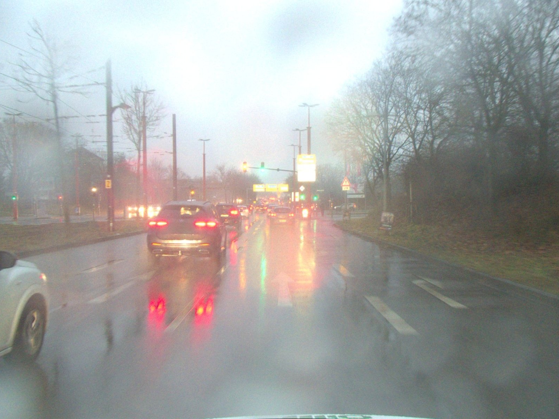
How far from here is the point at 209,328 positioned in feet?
44.4

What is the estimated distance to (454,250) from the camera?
18.6 metres

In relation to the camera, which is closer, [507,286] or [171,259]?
[507,286]

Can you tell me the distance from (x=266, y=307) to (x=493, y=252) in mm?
49139

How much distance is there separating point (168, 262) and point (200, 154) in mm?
2585

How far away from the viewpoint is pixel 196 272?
13.6 m

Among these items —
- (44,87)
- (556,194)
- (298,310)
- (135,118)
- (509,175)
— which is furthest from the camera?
(298,310)

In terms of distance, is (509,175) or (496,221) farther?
(509,175)

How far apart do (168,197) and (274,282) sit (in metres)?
52.1

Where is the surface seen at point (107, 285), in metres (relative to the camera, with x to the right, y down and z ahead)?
(-8.65, 3.65, 28.63)

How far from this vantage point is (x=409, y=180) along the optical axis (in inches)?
1385

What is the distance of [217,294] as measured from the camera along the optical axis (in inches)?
533

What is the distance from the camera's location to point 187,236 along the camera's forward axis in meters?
13.7

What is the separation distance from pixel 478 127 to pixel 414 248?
6.88m

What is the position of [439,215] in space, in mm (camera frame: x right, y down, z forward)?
(9224, 315, 32230)

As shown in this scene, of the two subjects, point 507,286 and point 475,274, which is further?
point 475,274

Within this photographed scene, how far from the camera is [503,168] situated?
27059mm

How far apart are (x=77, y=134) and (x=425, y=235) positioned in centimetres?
1745

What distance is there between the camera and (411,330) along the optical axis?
721 centimetres

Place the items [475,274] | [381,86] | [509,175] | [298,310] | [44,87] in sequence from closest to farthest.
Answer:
1. [475,274]
2. [44,87]
3. [509,175]
4. [381,86]
5. [298,310]

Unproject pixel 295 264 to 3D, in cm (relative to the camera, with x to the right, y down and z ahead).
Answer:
(184, 607, 6527)

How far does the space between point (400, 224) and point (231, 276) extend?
23410 millimetres

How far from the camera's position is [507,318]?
318 inches
